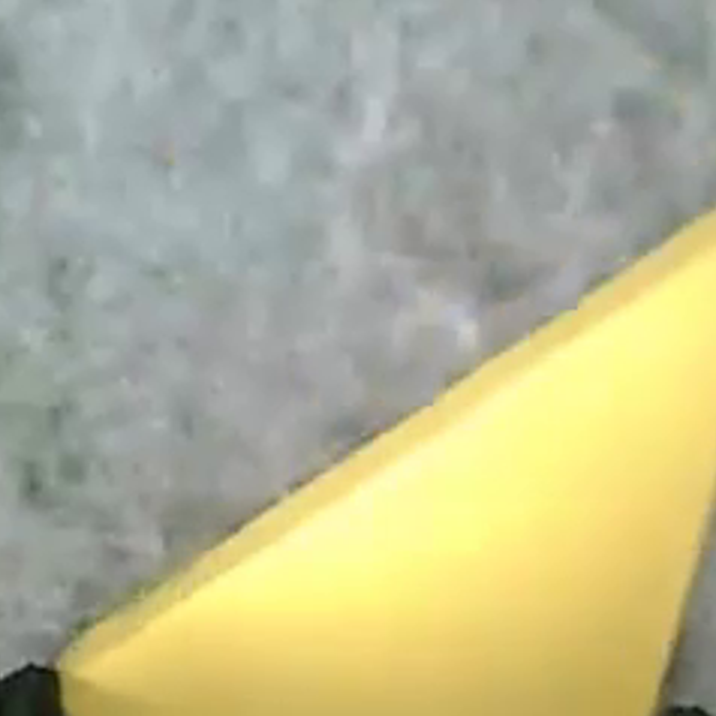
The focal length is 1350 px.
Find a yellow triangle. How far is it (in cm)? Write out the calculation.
Pixel: (380, 705)
Endpoints: (218, 550), (661, 685)
Size in pixels = √((661 - 218)² + (685 - 550)²) = 463 px
True size ≈ 3.9 cm
Distance from the camera = focal length · true size / size in pixels = 1350 · 3.9 / 463 = 11.4 cm
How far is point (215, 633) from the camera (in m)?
0.113
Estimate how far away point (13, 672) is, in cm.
12.1
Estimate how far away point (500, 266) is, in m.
0.109
